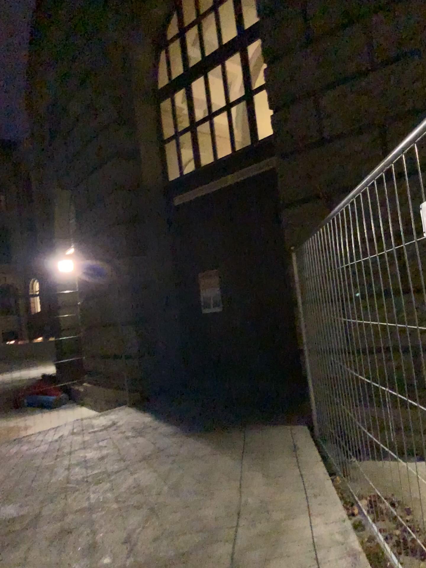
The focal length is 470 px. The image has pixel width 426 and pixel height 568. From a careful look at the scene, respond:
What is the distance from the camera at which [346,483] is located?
290cm

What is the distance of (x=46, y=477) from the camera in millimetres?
4082

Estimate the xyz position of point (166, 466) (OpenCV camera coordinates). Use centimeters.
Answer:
(-38, 156, 392)

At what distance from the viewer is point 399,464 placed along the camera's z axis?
6.47ft

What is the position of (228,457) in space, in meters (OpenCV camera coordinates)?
(0.14, 1.49, 3.95)

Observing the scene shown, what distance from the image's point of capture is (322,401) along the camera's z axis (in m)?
3.72

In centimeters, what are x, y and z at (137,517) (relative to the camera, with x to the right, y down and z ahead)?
(-48, 155, 307)

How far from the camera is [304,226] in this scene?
471 centimetres

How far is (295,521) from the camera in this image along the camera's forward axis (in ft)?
9.09

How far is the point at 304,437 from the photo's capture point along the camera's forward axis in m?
4.21

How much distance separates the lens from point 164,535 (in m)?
2.79

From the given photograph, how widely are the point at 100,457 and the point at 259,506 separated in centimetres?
195

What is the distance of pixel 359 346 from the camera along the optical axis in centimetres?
233

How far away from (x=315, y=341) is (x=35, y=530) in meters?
2.39
